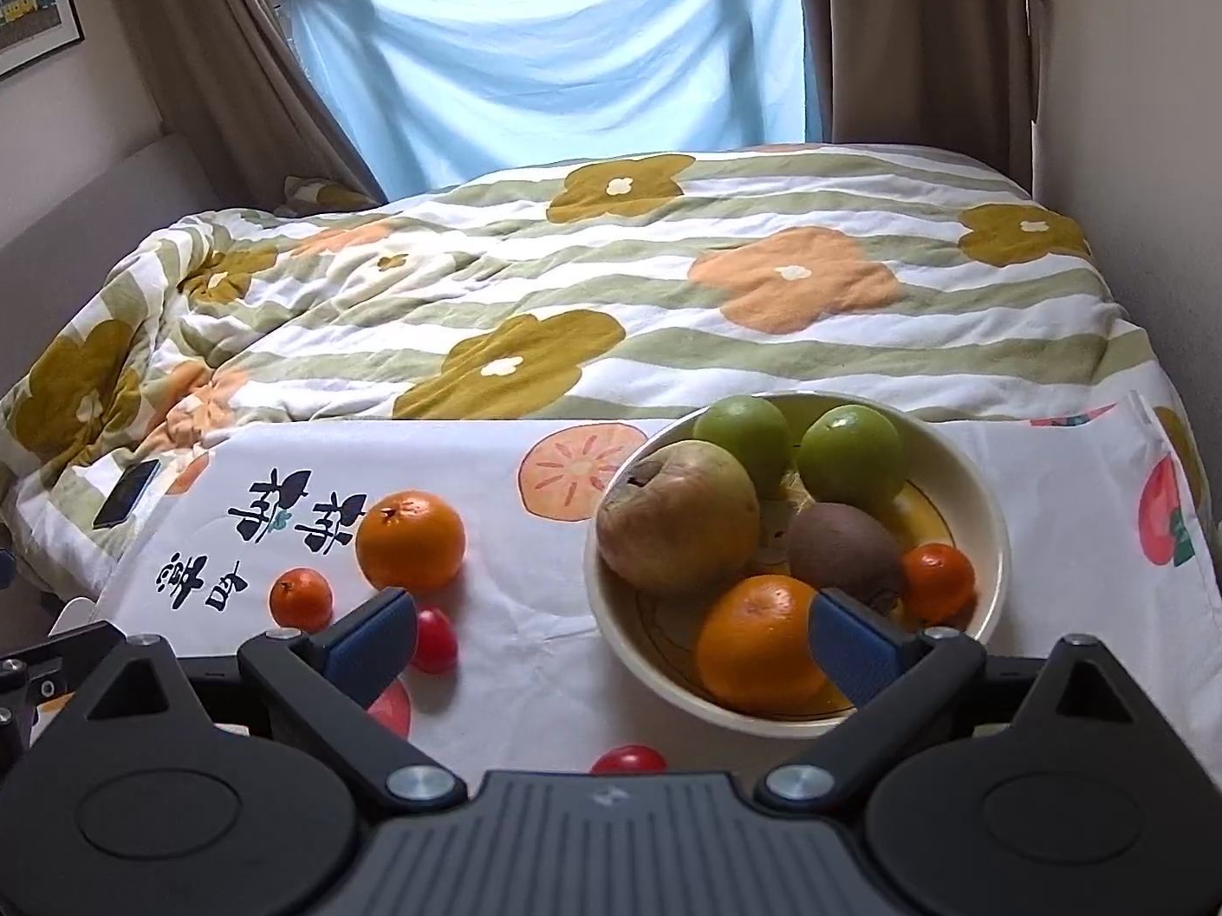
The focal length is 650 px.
How wide is the wrinkled apple seen at x=677, y=514 where the fingers would close on it in cm? No need to be exact. Just the number.
7
distance from the kiwi seen at x=844, y=547 to the wrinkled apple seen at x=677, y=514 in cm? No need to be exact. Just the number.
7
